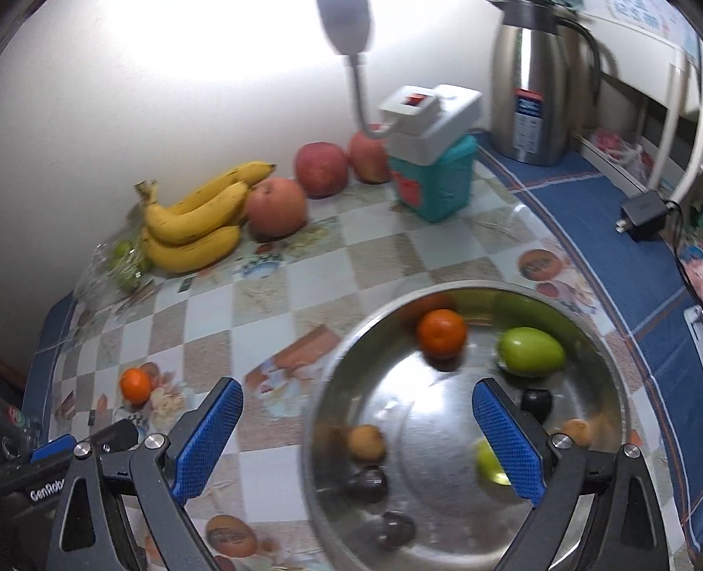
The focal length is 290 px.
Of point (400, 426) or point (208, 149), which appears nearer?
point (400, 426)

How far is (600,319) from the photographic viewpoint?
0.191 meters

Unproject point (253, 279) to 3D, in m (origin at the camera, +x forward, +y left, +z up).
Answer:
(0.307, 0.108, 0.007)

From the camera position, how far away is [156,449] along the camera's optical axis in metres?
0.059

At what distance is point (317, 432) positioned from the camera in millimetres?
173

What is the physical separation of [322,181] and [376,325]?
0.218 meters

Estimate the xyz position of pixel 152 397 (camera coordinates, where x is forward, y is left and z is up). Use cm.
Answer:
(24.4, 22.0, -12.0)

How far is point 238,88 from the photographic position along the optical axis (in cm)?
31.6

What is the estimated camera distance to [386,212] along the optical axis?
32.8 cm

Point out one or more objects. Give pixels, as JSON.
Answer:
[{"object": "steel bowl", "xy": [456, 556]}]

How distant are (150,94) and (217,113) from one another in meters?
0.122

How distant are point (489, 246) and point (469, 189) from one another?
7.3cm

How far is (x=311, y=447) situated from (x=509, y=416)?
0.434 feet

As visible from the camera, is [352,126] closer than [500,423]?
No

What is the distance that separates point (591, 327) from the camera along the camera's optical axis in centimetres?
18.9

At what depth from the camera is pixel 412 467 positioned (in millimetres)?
168

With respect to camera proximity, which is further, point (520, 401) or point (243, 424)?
point (243, 424)

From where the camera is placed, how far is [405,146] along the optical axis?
226 millimetres
